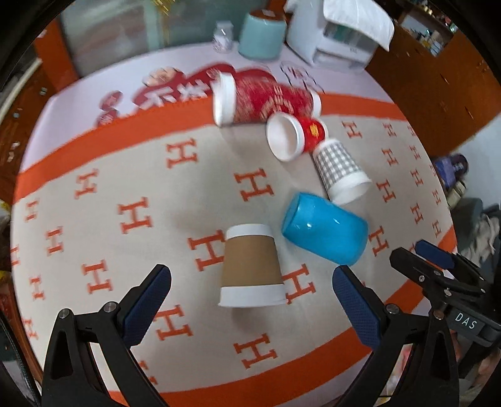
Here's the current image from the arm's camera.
To switch this shot from landscape to portrait, suppose you rotate it a quarter turn to the right, clockwise. Would the grey checked paper cup at (x=345, y=181) then sit above or below the teal canister?
Below.

Gust hitting the grey checked paper cup at (x=345, y=181) on its outward-facing side: would it move left or right in the photo?
Left.

Which one, the brown paper cup at (x=251, y=281) or the blue plastic cup at (x=327, y=231), is not the rightmost of the two?
The brown paper cup.

Mirror this picture across its vertical midline: is the blue plastic cup at (x=327, y=231) now right or left of centre?
Left.

